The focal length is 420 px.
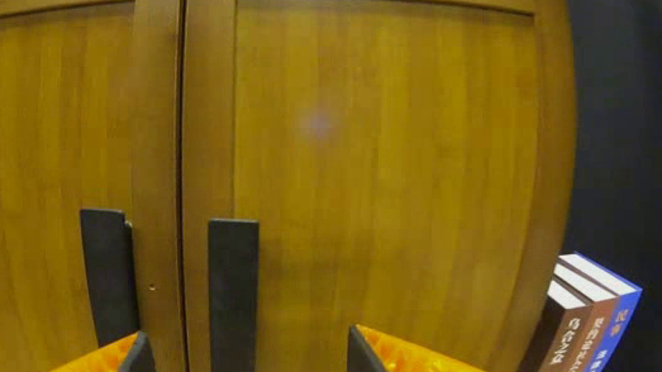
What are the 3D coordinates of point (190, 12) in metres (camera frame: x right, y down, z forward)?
(-0.091, -0.134, 0.239)

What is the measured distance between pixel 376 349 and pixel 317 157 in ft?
0.514

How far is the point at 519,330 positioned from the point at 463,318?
6.4 centimetres

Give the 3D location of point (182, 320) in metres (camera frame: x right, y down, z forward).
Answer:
(-0.108, 0.122, 0.284)

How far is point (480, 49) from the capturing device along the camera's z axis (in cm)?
25.7

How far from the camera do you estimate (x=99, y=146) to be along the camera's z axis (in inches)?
9.79

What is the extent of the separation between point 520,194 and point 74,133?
1.079 ft

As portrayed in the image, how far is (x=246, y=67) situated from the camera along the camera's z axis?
25.1cm

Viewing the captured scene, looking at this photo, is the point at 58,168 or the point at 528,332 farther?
the point at 528,332

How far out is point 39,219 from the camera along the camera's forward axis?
0.254 metres

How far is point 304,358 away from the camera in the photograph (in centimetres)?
29.9

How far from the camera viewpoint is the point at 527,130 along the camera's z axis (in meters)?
0.269

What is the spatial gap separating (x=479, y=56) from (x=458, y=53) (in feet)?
0.052

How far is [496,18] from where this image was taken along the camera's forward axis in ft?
0.831

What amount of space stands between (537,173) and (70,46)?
36.0 centimetres

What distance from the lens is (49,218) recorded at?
25.5cm

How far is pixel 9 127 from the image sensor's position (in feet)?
0.777

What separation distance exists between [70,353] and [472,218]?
360 mm

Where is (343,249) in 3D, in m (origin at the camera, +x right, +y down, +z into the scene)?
(0.010, 0.050, 0.280)
